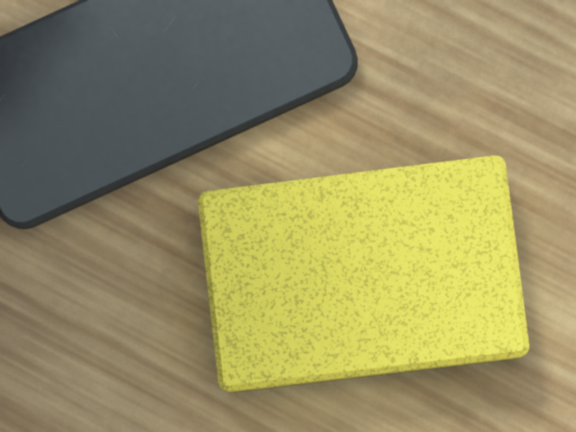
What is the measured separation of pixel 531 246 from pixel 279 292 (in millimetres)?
95

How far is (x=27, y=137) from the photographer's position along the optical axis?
0.761 m

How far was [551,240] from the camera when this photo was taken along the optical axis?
2.476ft

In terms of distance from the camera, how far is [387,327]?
0.729 meters

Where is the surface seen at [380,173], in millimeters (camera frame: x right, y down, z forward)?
(33, -15, 735)

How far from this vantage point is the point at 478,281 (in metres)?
0.729

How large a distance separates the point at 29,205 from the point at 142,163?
44 mm

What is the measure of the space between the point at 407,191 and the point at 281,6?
86 mm

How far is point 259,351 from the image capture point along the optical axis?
2.398 ft

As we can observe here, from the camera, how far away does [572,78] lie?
29.94 inches

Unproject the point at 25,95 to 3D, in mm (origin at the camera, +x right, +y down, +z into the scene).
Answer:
(-96, -44, 763)

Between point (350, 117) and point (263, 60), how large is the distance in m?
0.038

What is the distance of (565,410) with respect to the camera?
2.454 ft

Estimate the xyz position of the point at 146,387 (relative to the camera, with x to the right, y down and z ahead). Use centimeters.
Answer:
(-5.2, 6.3, 75.7)

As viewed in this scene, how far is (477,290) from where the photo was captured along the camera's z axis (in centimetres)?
72.9

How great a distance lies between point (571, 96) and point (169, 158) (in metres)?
0.148

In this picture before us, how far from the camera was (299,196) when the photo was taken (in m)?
0.736

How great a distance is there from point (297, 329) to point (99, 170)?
96mm
